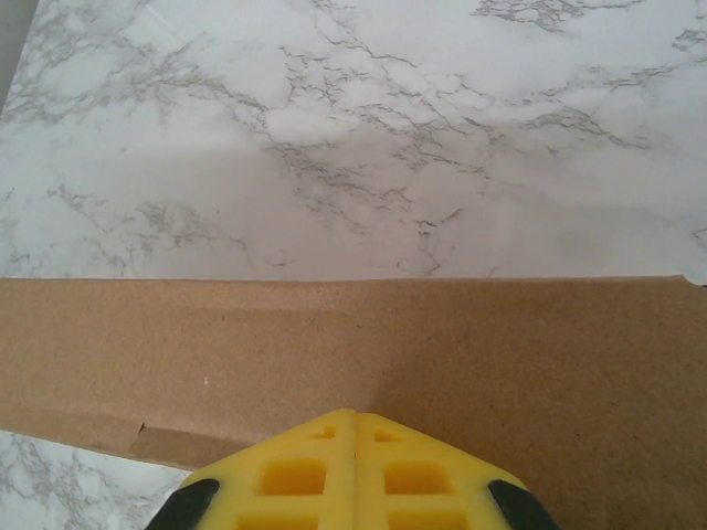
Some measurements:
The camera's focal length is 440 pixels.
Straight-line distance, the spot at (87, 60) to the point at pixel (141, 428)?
49.0 centimetres
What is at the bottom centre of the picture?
Gripper fingers
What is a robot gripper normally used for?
It is used for grasping and holding objects.
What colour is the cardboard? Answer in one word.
Brown
